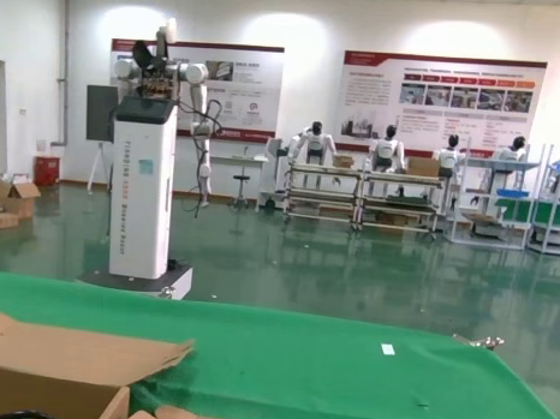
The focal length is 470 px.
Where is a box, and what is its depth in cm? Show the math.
Pixel: (420, 167)
Edges: (408, 165), (439, 168)
Size in the image = √((439 - 408)² + (168 - 165)²) = 31 px
Actual size ≈ 36.2 cm
Distance from the camera = focal length × actual size / size in the image = 470 × 36.2 / 31 = 548.8 cm
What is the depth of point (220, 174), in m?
6.652
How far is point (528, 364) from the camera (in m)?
2.642
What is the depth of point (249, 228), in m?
5.495
